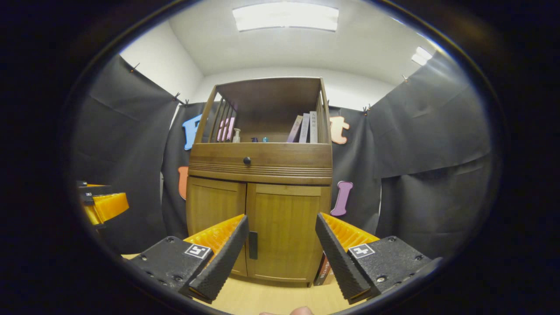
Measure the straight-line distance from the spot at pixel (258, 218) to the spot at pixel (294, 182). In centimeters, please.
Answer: Approx. 18.0 cm.
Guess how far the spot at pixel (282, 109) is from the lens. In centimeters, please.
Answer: Approx. 92.1 cm.
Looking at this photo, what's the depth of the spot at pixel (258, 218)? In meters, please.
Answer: Approx. 0.415 m.
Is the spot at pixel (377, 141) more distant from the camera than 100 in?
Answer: No.
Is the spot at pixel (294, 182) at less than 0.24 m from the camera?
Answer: No.
